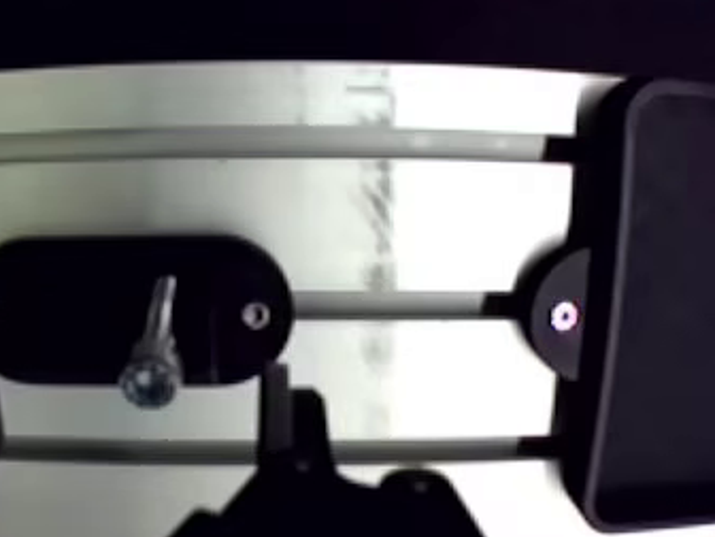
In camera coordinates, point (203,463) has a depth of 10.3 in.
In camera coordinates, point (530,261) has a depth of 10.1 in.
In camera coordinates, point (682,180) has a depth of 9.8 in.
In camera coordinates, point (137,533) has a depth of 10.3 in.
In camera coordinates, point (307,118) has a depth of 9.4 in.
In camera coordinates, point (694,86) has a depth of 9.2 in.
